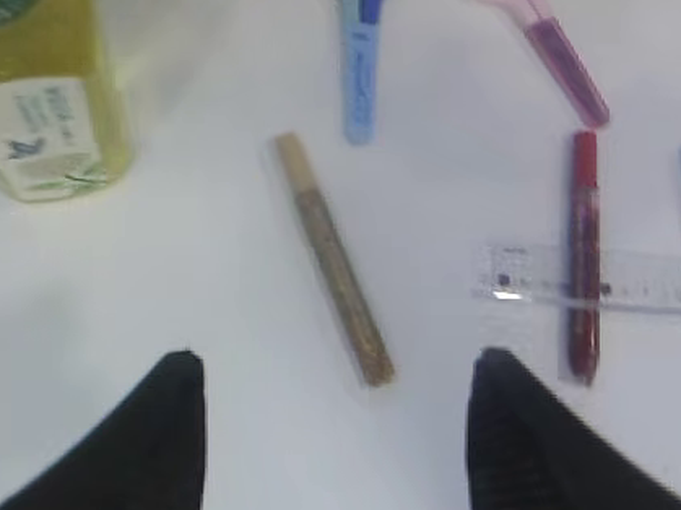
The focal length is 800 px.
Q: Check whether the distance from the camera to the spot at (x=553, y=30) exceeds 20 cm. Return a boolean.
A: true
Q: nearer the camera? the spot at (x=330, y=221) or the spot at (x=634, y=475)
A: the spot at (x=634, y=475)
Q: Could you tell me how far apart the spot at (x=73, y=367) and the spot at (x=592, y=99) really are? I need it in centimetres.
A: 28.8 cm
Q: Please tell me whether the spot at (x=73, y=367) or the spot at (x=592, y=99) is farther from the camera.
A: the spot at (x=592, y=99)
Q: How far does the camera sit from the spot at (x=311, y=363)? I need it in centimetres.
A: 36.8 cm
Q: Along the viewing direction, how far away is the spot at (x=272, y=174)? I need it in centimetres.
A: 38.8 cm
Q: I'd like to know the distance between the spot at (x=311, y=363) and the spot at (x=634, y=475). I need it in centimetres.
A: 28.6 cm
